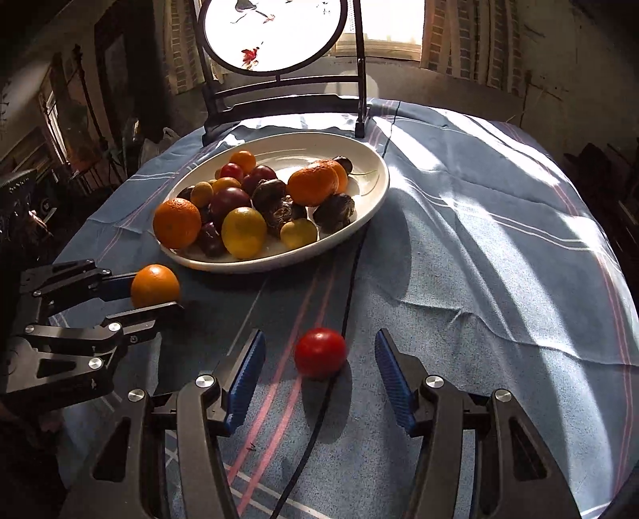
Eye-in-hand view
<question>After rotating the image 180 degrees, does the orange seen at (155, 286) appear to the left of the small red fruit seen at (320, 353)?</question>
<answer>no</answer>
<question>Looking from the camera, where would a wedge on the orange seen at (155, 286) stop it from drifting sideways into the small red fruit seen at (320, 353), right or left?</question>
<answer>right</answer>
